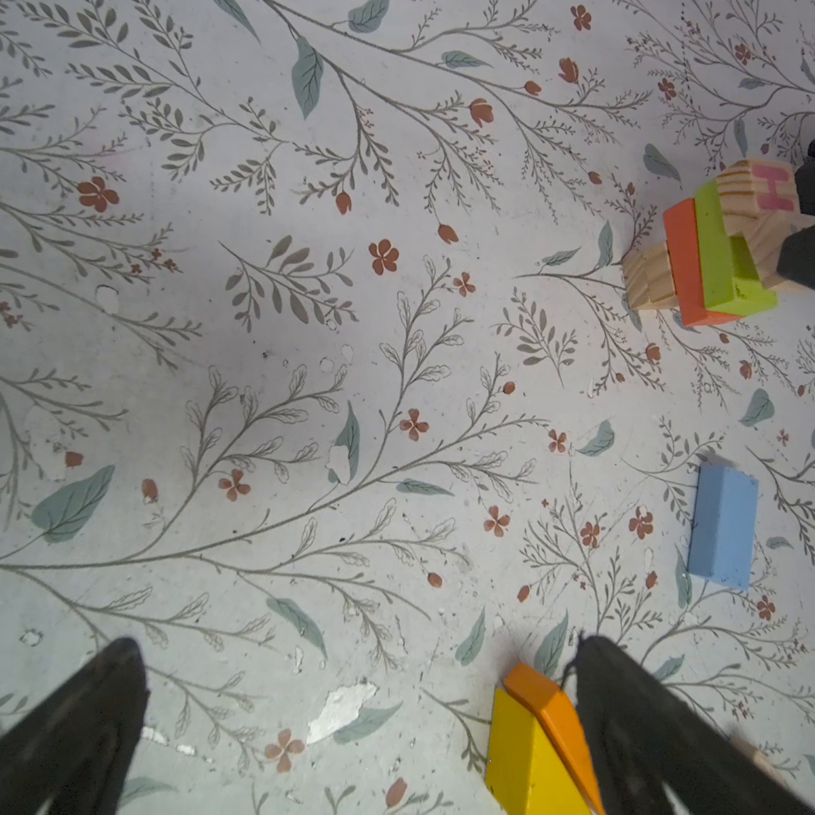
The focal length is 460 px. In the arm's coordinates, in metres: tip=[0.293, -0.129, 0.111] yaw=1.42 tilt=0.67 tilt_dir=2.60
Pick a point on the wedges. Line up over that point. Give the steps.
Wedges: pixel (528, 748)
Spot straight below the gripper: (290, 566)
Error right in the picture: about 0.099 m
Error up in the picture: about -0.071 m
Picture right, in the arm's axes = (cos(yaw), sin(yaw)) = (cos(1.42), sin(1.42)) = (0.150, 0.989)
Picture up, in the arm's axes = (-sin(yaw), cos(yaw)) = (-0.989, 0.150)
Move = error right * picture right + error up * picture up = 0.099 * (0.150, 0.989) + (-0.071) * (-0.989, 0.150) = (0.085, 0.087) m
Goal = tip + move = (0.293, -0.129) + (0.085, 0.087) = (0.378, -0.042) m
Distance to move = sqrt(0.085^2 + 0.087^2) = 0.122 m
Lined up before the move (within 0.02 m)? 0.122 >= 0.02, so no
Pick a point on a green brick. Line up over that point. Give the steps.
Green brick: pixel (729, 260)
Spot straight below the gripper: (290, 566)
Error right in the picture: about 0.198 m
Error up in the picture: about 0.129 m
Picture right, in the arm's axes = (cos(yaw), sin(yaw)) = (cos(1.42), sin(1.42)) = (0.150, 0.989)
Picture up, in the arm's axes = (-sin(yaw), cos(yaw)) = (-0.989, 0.150)
Move = error right * picture right + error up * picture up = 0.198 * (0.150, 0.989) + 0.129 * (-0.989, 0.150) = (-0.098, 0.215) m
Goal = tip + move = (0.293, -0.129) + (-0.098, 0.215) = (0.195, 0.086) m
Distance to move = sqrt((-0.098)^2 + 0.215^2) = 0.236 m
Lined up before the move (within 0.02 m)? 0.236 >= 0.02, so no
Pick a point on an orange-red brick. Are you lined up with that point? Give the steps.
Orange-red brick: pixel (681, 260)
Spot straight below the gripper: (290, 566)
Error right in the picture: about 0.198 m
Error up in the picture: about 0.139 m
Picture right, in the arm's axes = (cos(yaw), sin(yaw)) = (cos(1.42), sin(1.42)) = (0.150, 0.989)
Picture up, in the arm's axes = (-sin(yaw), cos(yaw)) = (-0.989, 0.150)
Move = error right * picture right + error up * picture up = 0.198 * (0.150, 0.989) + 0.139 * (-0.989, 0.150) = (-0.108, 0.217) m
Goal = tip + move = (0.293, -0.129) + (-0.108, 0.217) = (0.185, 0.088) m
Distance to move = sqrt((-0.108)^2 + 0.217^2) = 0.242 m
Lined up (within 0.02 m)? 0.242 >= 0.02, so no
